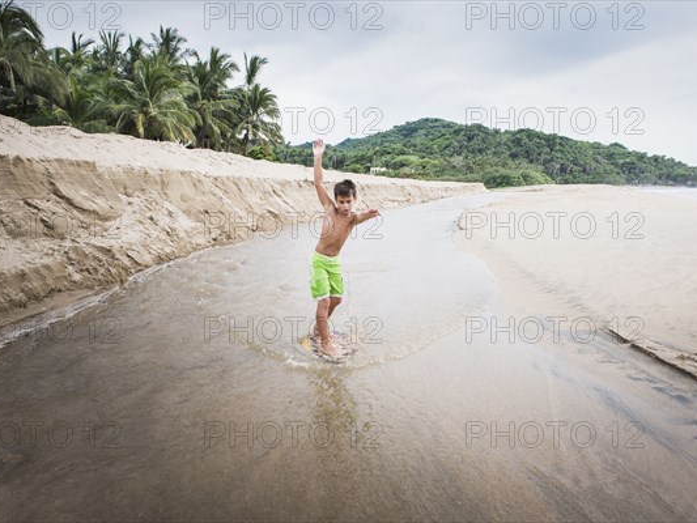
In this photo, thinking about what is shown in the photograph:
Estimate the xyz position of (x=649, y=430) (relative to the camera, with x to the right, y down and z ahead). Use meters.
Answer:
(1.74, 0.98, 2.24)

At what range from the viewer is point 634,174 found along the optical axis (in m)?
80.3

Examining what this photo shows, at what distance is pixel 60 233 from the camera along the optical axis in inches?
164

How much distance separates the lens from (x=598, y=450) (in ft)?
6.80

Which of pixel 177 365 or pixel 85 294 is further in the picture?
pixel 85 294

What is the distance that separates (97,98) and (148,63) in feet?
10.3

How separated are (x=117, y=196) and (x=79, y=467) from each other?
4768mm

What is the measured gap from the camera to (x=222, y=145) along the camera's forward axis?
2966 centimetres

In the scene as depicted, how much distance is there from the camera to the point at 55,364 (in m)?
2.66

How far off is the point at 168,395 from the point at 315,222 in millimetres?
9505

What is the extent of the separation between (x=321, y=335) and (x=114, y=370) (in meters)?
1.57

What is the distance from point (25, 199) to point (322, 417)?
430 centimetres

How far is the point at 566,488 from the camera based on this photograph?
1.80 metres

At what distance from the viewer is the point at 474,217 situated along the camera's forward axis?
12426 mm

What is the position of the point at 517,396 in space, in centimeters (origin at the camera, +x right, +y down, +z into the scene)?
(113, 91, 256)

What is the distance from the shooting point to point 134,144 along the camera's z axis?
7623 millimetres

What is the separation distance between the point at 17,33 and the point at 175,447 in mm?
21937

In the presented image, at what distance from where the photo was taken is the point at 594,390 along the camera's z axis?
265 cm

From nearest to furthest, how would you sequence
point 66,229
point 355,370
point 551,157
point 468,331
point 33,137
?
point 355,370, point 468,331, point 66,229, point 33,137, point 551,157

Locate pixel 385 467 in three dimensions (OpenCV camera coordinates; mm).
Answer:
(180, 1026, 1858)

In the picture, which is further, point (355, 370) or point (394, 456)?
point (355, 370)

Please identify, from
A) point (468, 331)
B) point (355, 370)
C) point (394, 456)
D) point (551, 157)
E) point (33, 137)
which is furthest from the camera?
point (551, 157)
